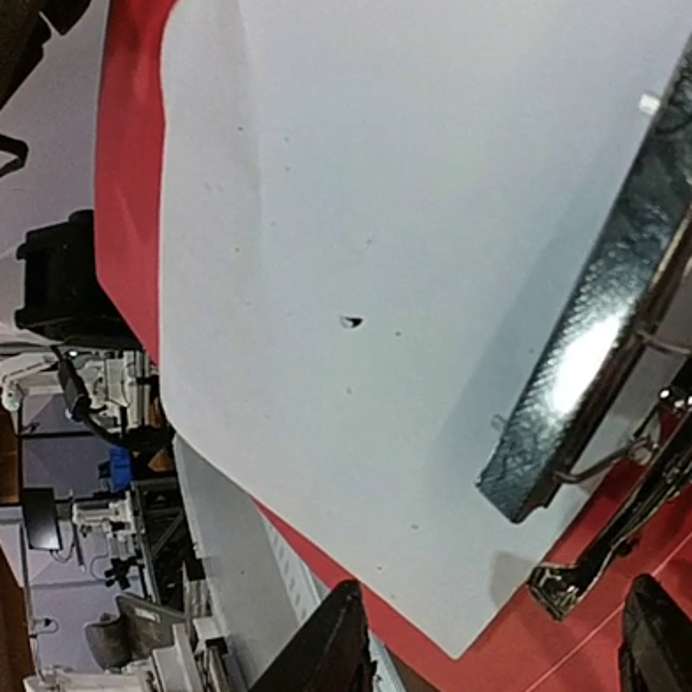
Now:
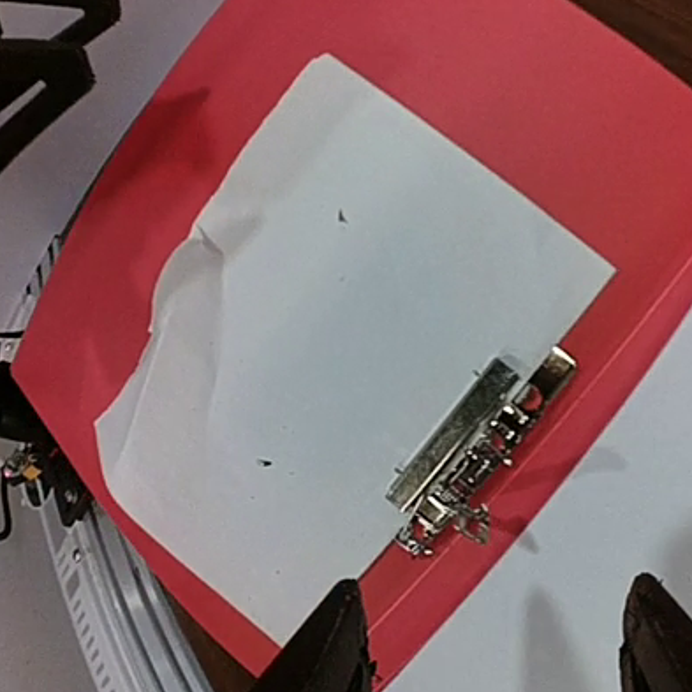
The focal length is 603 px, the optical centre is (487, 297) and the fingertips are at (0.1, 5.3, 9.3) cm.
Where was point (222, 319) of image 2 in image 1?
[247, 80]
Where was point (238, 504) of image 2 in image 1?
[327, 403]
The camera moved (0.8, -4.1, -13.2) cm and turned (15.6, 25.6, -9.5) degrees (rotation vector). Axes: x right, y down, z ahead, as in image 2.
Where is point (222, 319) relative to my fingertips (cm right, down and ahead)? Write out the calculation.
Same point in image 1: (247, 80)
Lens distortion: noticeable, but triangulation still works here
With the camera's turn undone = (247, 80) rotated by (-15.6, -25.6, 9.5) degrees = (-81, 144)
Disparity in x = -81 - 222 = -303 px
Pixels from centre = -81 - 487 = -568 px
Depth = (focal length * move right - pixels from centre * move ahead) / disparity = (603 * 0.8 - (-568) * (-13.2)) / (-303) = (482.4 - 7497.6) / (-303) = -7015.2 / (-303) = 23.2 cm
Right of the camera ≈ -10.9 cm
Down from the camera ≈ 0.9 cm
From the fingertips = (right, down, depth) - fingertips = (-10.9, 0.9, 23.2) - (0.1, 5.3, 9.3) = (-11.0, -4.4, 13.9) cm
Is that point where the fingertips would close? no
